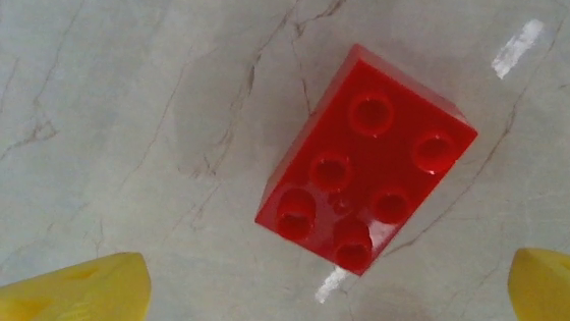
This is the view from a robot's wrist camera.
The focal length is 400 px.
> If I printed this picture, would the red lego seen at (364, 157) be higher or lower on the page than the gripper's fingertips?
Higher
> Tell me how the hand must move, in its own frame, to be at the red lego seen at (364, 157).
Right by 8 millimeters, up by 26 millimeters, forward by 9 millimeters
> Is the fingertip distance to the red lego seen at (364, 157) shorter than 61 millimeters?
Yes
